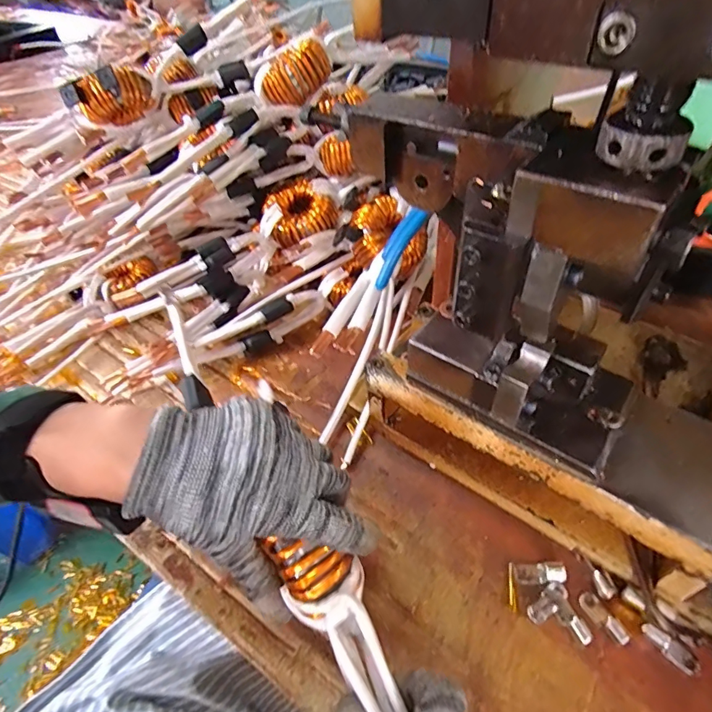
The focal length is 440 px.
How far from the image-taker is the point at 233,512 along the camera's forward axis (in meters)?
0.223

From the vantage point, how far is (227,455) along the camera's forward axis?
0.775 ft

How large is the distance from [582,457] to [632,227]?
0.148 m

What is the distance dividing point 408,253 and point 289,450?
10.61 inches

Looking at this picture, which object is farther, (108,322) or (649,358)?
(108,322)

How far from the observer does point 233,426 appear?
0.249 meters

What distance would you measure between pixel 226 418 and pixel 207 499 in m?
0.047

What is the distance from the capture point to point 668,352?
385 millimetres

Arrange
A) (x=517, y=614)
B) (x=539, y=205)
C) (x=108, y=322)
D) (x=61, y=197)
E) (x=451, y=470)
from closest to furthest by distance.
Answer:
(x=539, y=205)
(x=517, y=614)
(x=451, y=470)
(x=108, y=322)
(x=61, y=197)

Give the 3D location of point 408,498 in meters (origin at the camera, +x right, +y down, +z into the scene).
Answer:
(0.042, 0.113, 0.352)

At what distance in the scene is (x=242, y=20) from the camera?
573 millimetres

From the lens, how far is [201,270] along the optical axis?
1.479 ft

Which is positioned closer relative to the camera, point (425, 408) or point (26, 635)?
point (425, 408)

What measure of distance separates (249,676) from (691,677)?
1.105 feet

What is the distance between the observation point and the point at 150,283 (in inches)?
16.74

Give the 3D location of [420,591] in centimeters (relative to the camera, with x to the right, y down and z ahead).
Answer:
(4.4, 16.2, 30.5)

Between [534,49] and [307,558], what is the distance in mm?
245

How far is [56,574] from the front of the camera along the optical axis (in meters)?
0.997

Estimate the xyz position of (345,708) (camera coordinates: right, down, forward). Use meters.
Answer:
(-0.005, 0.175, 0.220)

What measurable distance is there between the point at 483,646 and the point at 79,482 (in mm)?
260

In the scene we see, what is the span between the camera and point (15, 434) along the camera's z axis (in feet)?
0.766

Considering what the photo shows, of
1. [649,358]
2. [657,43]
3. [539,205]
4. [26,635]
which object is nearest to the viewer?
[657,43]

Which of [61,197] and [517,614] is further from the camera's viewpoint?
[61,197]
